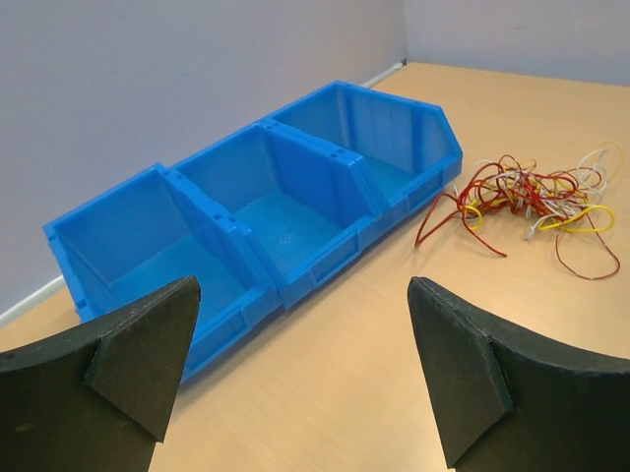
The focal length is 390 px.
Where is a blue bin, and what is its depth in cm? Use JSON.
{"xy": [141, 236], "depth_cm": 50.4}
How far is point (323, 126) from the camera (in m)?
0.618
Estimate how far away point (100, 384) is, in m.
0.083
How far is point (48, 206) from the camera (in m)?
0.518
